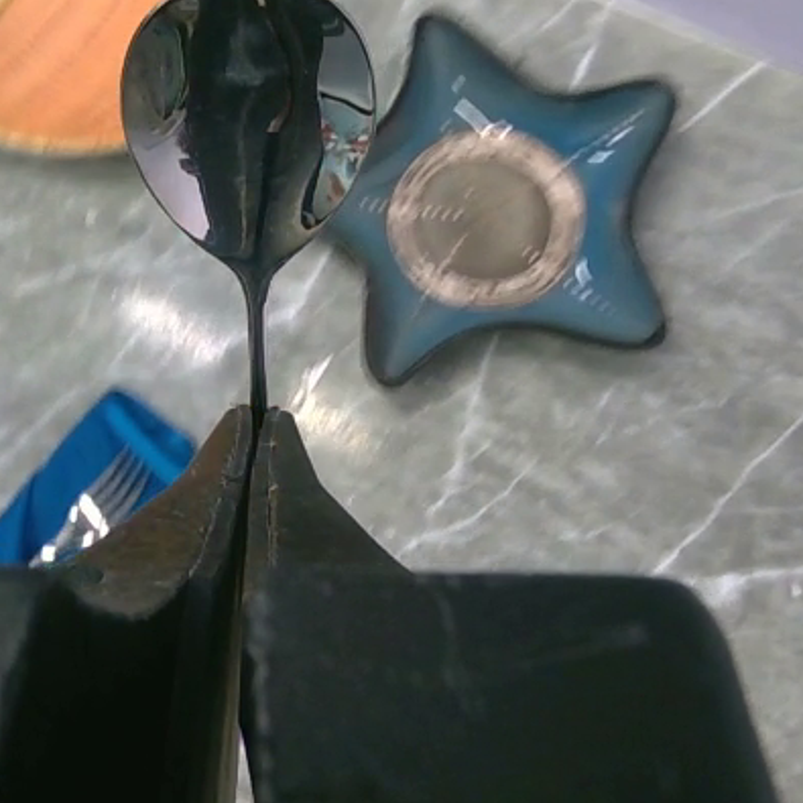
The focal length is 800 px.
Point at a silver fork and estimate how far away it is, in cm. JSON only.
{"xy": [110, 499], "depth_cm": 44.4}
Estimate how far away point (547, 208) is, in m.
0.444
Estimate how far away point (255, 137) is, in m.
0.123
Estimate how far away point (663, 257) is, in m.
0.435
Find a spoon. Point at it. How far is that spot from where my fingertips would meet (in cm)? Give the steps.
Where the fingertips would meet: at (257, 430), depth: about 14.9 cm
Spoon: at (251, 76), depth: about 12.0 cm
Forward = object depth - fingertip depth = 12.0 - 14.9 = -2.9 cm
Right of the fingertips: about 0.0 cm
Down from the fingertips: about -5.7 cm
Straight-line distance = sqrt(forward^2 + right^2 + down^2) = sqrt((-2.9)^2 + 0.0^2 + (-5.7)^2) = 6.4 cm
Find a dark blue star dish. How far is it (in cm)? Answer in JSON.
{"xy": [484, 218], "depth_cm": 44.9}
